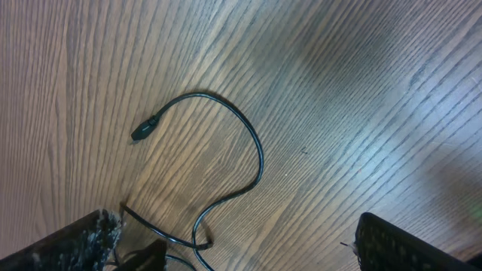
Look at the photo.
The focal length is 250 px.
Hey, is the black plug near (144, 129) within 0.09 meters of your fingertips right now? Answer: No.
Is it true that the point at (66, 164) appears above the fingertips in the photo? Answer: Yes.
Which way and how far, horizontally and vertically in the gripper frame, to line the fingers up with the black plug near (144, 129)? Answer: Left 0.105 meters, down 0.035 meters.
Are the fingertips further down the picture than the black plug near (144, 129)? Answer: Yes.
